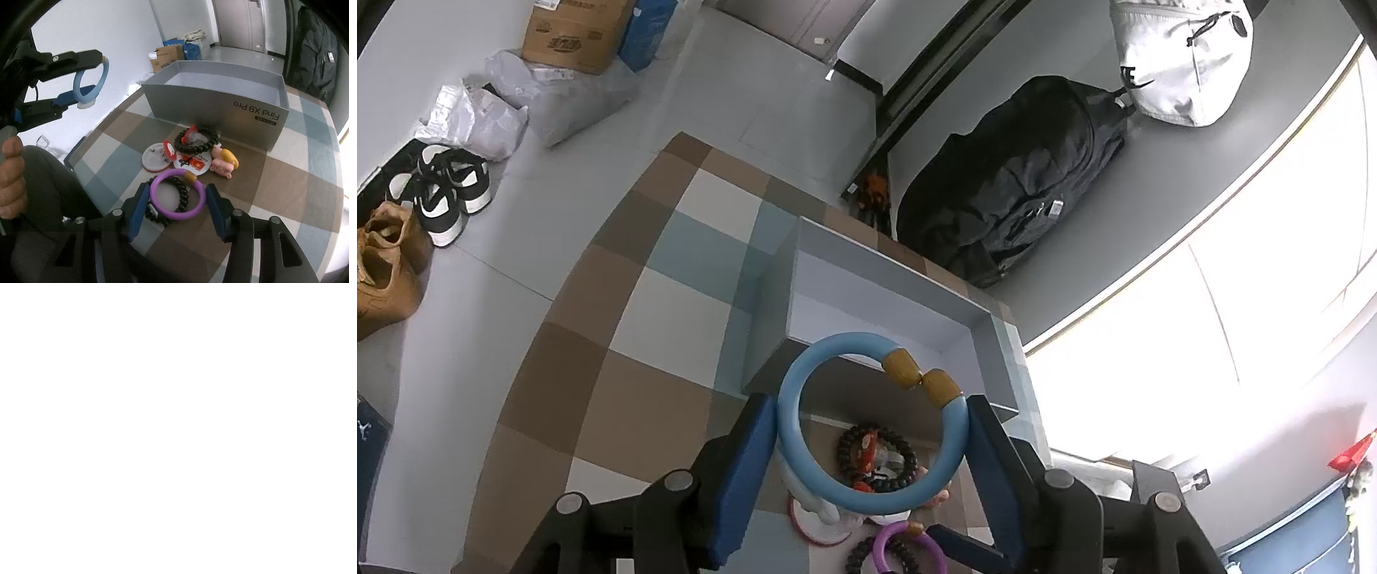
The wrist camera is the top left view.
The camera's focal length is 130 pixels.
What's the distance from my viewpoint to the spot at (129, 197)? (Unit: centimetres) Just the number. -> 13.8
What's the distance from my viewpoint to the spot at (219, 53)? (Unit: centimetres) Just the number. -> 151.3
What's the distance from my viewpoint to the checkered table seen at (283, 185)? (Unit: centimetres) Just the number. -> 10.7
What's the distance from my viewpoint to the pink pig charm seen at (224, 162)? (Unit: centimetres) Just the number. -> 12.1
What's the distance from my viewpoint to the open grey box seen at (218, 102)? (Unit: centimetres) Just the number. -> 12.6
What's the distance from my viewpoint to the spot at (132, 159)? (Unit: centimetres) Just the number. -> 17.0
